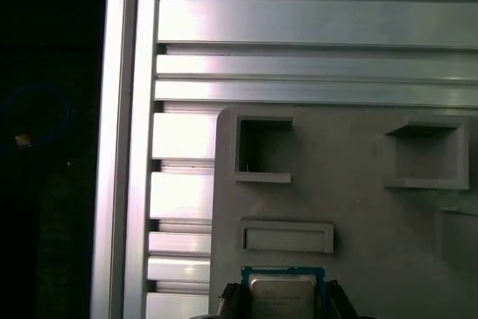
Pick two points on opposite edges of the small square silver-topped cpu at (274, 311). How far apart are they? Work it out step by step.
Real size ≈ 2.7 cm
Opposite edges: (250, 311), (315, 311)
Size in the image = 315 − 250 = 65 px
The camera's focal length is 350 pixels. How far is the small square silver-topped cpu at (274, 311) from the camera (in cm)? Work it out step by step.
Distance = focal length × real size / size in the image = 350 × 2.7 / 65 = 14.5 cm
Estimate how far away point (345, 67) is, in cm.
23.3
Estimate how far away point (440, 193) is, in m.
0.22
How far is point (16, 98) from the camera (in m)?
1.12
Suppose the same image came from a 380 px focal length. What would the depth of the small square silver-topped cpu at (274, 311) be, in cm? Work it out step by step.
Distance = focal length × real size / size in the image = 380 × 2.7 / 65 = 15.8 cm
